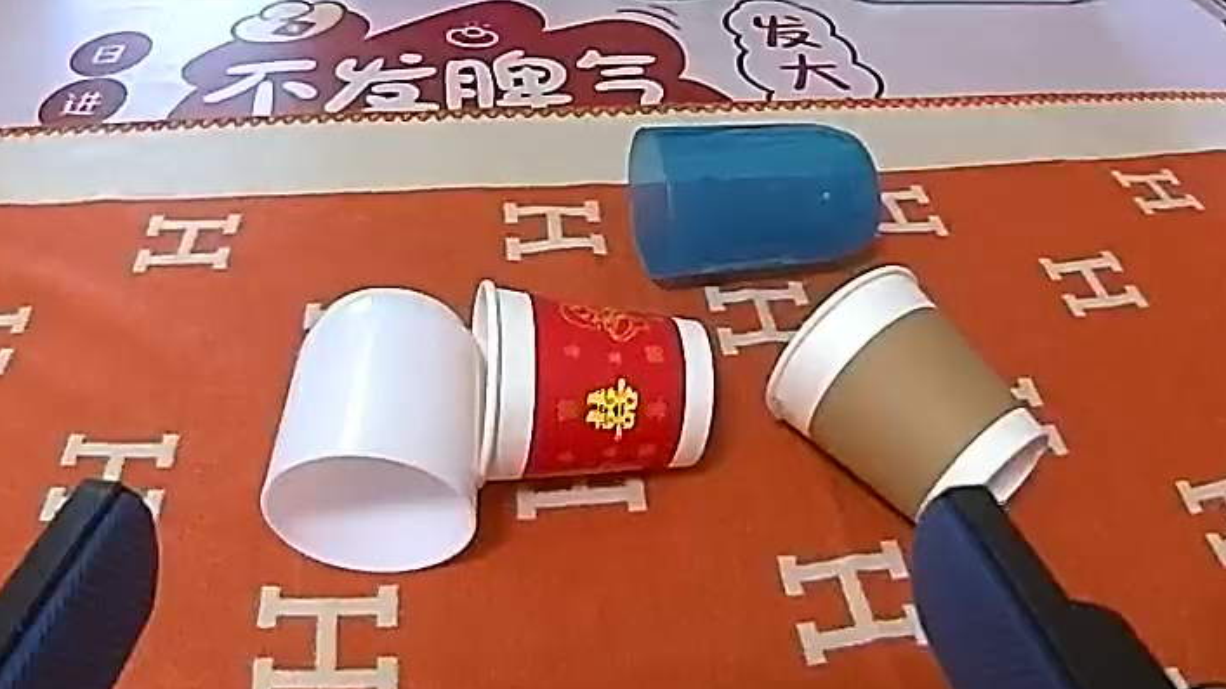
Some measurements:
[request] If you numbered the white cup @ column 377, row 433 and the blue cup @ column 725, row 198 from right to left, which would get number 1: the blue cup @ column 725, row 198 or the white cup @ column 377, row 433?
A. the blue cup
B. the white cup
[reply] A. the blue cup
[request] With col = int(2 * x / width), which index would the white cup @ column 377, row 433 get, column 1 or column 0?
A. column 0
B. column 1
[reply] A. column 0
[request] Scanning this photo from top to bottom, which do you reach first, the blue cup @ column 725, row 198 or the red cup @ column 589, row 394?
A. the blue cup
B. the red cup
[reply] A. the blue cup
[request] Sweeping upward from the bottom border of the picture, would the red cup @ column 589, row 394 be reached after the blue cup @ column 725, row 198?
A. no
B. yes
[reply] A. no
